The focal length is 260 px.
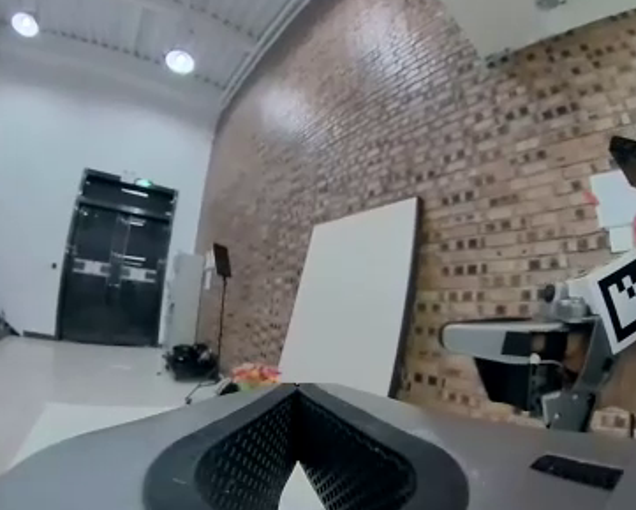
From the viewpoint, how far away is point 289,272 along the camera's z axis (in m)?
2.35

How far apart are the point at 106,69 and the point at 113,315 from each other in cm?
513.5

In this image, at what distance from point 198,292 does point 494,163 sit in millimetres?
4419

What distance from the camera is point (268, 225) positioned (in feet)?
9.18

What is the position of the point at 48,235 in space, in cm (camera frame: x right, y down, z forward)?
(-469.2, -34.3, 333.7)

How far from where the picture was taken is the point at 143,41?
3928mm

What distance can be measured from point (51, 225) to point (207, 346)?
361.1 centimetres

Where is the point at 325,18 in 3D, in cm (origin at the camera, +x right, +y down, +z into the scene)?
(14.9, -289.9, 264.7)

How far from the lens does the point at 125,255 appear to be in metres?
4.33

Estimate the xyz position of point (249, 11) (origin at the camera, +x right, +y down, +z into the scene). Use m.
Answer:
(-1.125, -4.362, 3.663)

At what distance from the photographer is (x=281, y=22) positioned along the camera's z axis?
3.51 metres

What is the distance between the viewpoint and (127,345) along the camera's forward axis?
418.2cm

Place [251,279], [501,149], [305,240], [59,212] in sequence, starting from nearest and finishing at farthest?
1. [501,149]
2. [305,240]
3. [251,279]
4. [59,212]

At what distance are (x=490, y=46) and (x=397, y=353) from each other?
5.508 feet

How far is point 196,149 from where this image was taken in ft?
17.54

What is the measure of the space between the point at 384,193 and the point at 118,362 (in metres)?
4.17

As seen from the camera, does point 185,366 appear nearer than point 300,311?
No

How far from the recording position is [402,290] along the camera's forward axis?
1277 millimetres

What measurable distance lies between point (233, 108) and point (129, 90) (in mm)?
2371

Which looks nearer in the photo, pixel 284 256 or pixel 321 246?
pixel 321 246

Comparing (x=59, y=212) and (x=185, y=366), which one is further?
(x=59, y=212)

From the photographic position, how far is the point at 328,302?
5.381 ft

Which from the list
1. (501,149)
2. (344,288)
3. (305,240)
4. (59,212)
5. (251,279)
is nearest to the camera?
(501,149)
